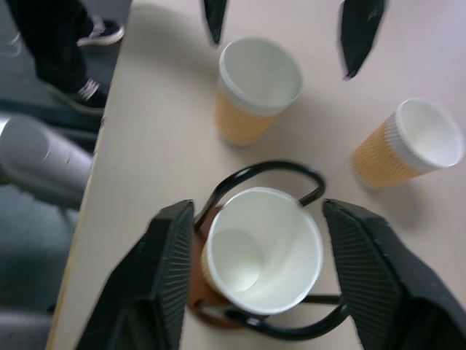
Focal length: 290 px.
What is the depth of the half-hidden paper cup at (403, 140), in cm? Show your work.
Real size ≈ 6.6 cm
Edge pixels: (395, 112), (415, 176)
Size in the image = √((415 - 395)² + (176 - 112)²) = 67 px
Distance from the camera = focal length · real size / size in the image = 290 · 6.6 / 67 = 28.6 cm
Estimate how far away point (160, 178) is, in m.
0.273
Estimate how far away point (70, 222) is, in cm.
94.4
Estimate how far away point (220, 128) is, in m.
0.289
